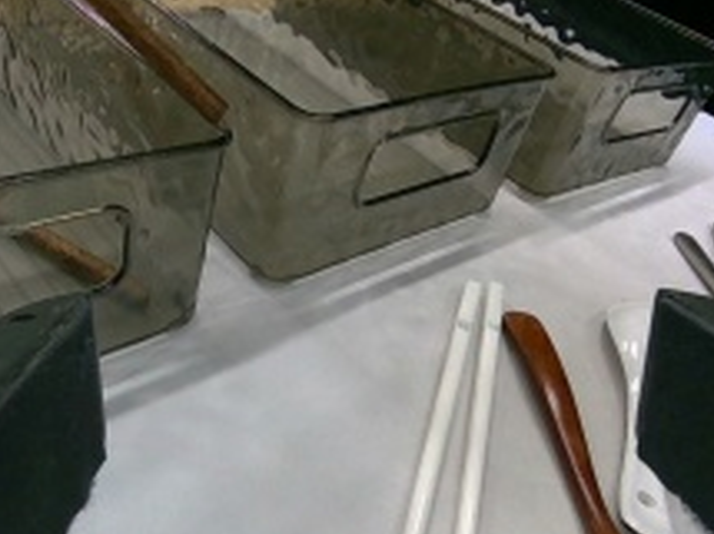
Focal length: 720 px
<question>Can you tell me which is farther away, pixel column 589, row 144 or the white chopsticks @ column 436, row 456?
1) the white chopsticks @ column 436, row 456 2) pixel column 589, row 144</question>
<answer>2) pixel column 589, row 144</answer>
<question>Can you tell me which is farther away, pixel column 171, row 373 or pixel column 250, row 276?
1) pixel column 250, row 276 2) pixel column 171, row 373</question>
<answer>1) pixel column 250, row 276</answer>
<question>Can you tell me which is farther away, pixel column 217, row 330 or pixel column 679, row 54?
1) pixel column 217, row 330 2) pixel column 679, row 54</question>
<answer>2) pixel column 679, row 54</answer>
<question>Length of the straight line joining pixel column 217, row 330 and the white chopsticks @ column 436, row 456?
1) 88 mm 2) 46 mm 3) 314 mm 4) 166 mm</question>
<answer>1) 88 mm</answer>
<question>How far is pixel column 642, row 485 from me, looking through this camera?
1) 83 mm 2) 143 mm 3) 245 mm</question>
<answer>3) 245 mm</answer>
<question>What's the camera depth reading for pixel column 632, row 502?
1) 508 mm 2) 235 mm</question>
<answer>2) 235 mm</answer>
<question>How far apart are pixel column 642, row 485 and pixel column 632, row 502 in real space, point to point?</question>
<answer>13 mm</answer>
